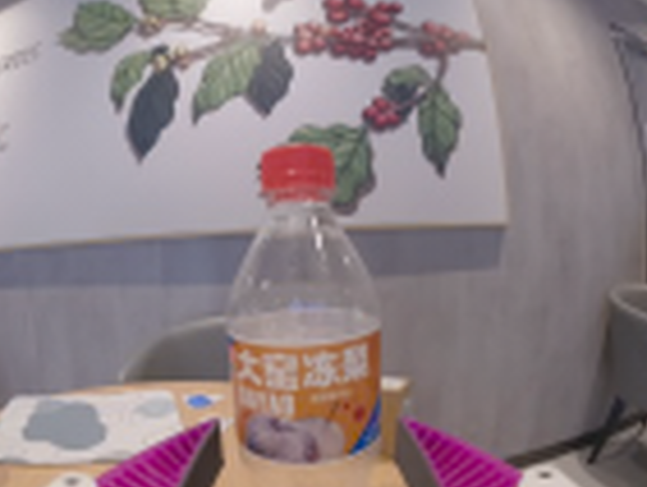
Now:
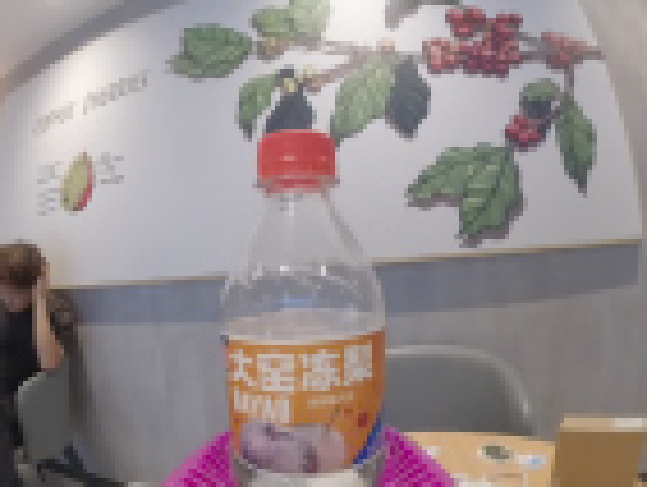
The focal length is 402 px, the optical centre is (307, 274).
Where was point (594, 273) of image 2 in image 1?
[448, 254]
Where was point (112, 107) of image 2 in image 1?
[4, 78]
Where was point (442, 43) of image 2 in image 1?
[314, 27]
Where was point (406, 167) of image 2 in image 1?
[258, 143]
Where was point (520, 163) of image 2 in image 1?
[375, 143]
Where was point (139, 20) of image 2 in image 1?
out of view
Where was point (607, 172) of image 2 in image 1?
[471, 157]
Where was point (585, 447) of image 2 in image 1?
hidden
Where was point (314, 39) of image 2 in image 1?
[191, 18]
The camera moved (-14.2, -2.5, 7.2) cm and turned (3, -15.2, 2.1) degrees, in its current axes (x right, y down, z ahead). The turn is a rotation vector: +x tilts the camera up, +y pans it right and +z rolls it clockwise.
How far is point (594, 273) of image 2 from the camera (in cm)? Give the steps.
In image 1: (448, 254)
Lens distortion: too large to triangulate
Estimated depth: about 110.6 cm
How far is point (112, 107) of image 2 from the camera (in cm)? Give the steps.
In image 1: (4, 78)
Lens distortion: too large to triangulate
Estimated depth: about 146.6 cm
